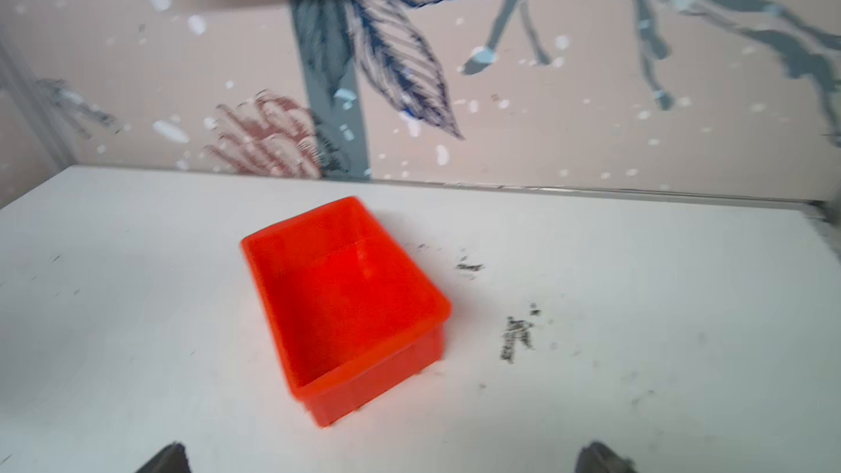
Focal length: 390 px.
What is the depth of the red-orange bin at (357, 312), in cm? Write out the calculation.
Actual span ≈ 19.2 cm
Opposite edges: (296, 216), (392, 386)
Span in the image = √((392 − 296)² + (386 − 216)²) = 195 px
Distance = focal length × actual span ÷ span in the image = 390 × 19.2 ÷ 195 = 38.4 cm
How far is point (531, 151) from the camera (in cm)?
52.3
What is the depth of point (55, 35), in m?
0.64
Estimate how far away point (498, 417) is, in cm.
29.8
